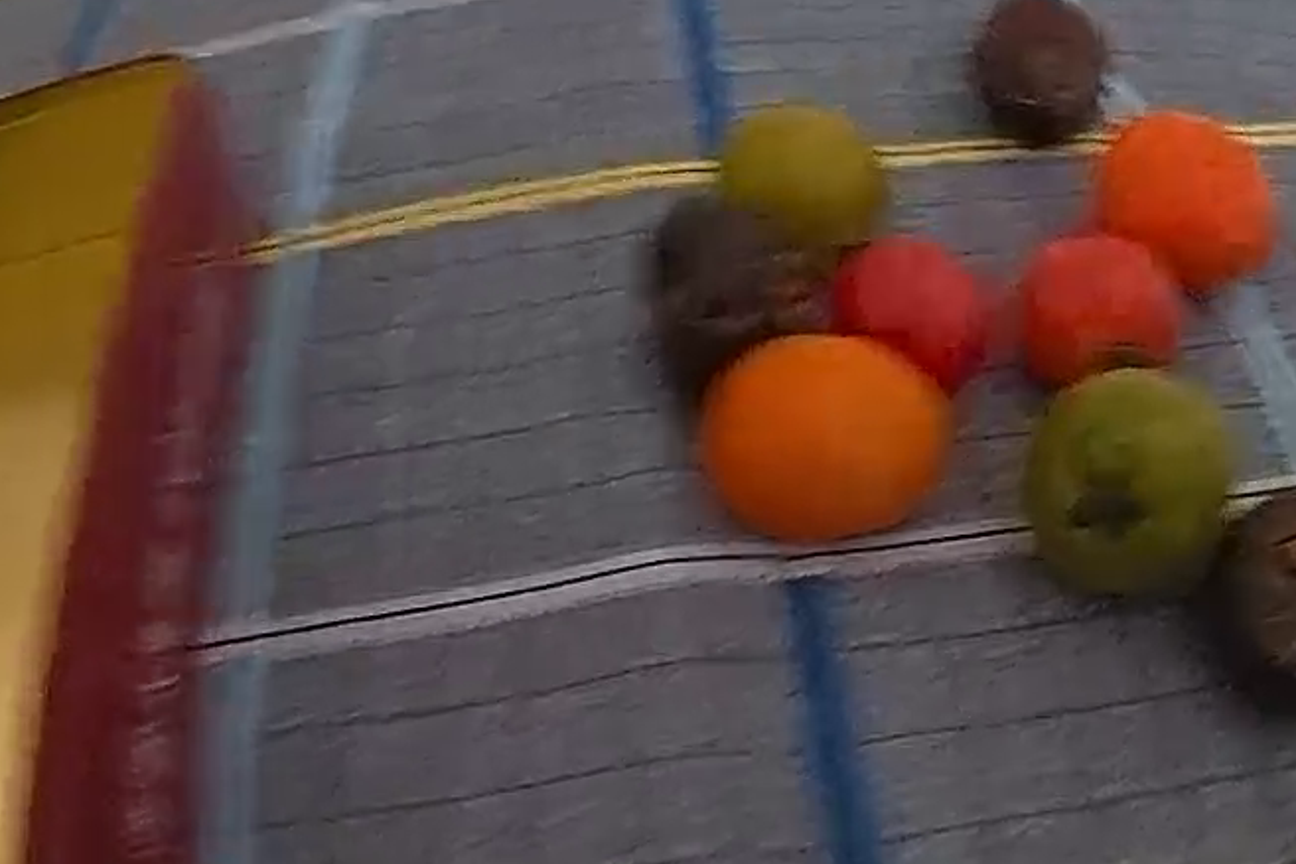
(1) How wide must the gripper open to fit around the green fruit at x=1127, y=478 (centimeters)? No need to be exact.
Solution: 3 cm or so.
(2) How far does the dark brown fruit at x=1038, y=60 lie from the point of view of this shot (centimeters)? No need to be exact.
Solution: Close to 26 cm.
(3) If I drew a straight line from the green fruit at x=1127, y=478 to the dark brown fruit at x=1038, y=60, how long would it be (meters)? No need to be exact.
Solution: roughly 0.13 m
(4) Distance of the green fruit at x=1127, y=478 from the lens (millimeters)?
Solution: Approximately 183 mm.
